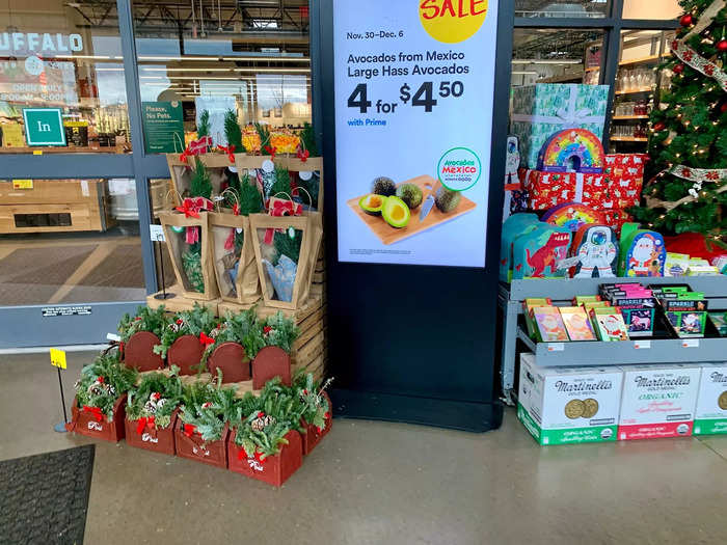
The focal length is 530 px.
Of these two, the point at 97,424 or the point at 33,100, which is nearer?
the point at 97,424

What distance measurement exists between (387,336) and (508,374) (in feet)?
2.57

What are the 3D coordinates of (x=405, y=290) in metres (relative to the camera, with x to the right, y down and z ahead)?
(0.22, 0.09, 2.75)

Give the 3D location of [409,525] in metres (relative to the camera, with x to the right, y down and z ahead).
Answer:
(0.18, 1.01, 2.11)

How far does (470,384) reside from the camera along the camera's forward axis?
282 centimetres

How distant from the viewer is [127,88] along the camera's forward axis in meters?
3.59

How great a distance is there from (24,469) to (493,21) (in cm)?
297

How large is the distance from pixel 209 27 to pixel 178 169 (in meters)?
1.75

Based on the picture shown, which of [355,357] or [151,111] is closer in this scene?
[355,357]

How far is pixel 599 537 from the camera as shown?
2.05 meters

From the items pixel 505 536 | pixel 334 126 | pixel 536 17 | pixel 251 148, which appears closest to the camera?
pixel 505 536

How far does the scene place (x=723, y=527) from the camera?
211 centimetres

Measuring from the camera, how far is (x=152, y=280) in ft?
12.8

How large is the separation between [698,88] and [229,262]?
299 centimetres

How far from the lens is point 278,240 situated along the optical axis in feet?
8.71

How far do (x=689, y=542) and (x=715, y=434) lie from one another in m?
0.97

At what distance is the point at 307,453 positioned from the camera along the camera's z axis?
2.58m

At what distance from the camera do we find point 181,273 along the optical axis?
2.89 metres

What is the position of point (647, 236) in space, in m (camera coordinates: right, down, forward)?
(1.61, -0.21, 3.01)

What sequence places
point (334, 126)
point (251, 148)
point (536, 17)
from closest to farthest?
point (334, 126)
point (251, 148)
point (536, 17)

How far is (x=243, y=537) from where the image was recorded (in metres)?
2.04

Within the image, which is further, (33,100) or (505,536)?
(33,100)

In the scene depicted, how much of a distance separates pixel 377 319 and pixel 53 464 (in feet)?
5.59
